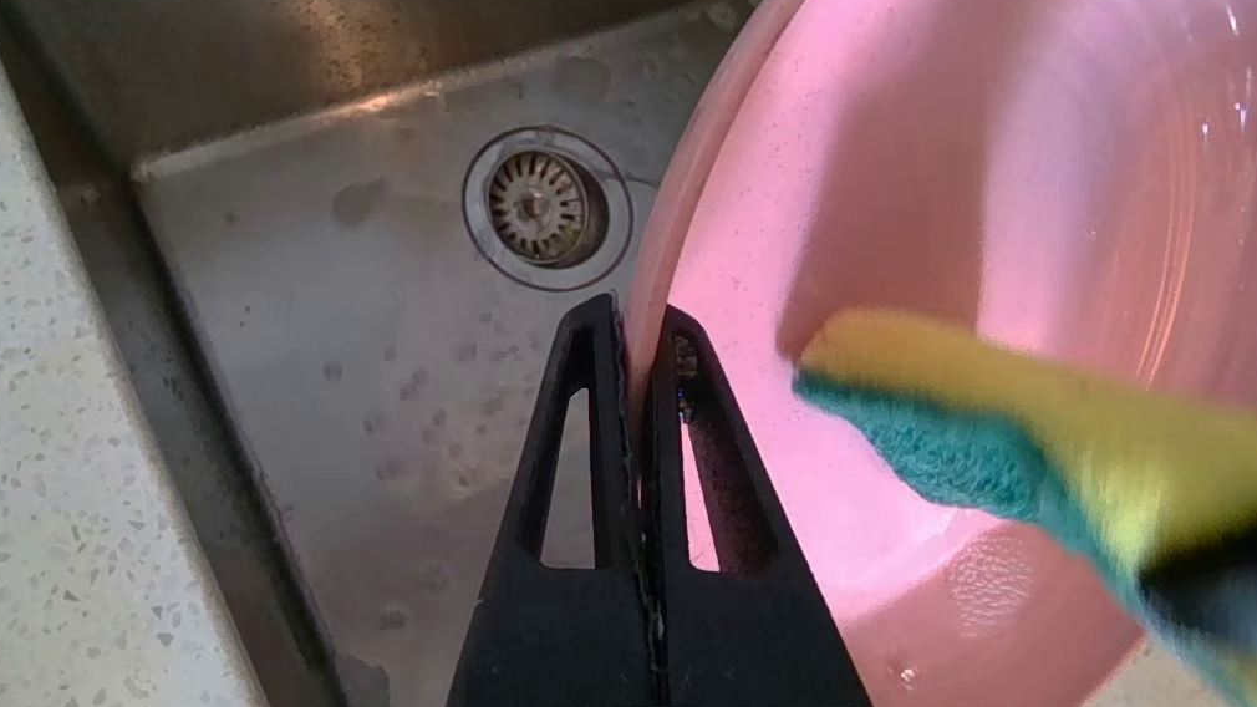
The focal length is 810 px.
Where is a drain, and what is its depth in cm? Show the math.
Position in the image: (546, 206)
Edges: (464, 209), (630, 209)
Apparent size = 630 − 464 = 166 px
Real size ≈ 11.5 cm
Distance = focal length × real size / apparent size = 810 × 11.5 / 166 = 56.1 cm
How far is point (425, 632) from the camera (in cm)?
46.1
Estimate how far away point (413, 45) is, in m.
0.492
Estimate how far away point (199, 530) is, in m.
0.261
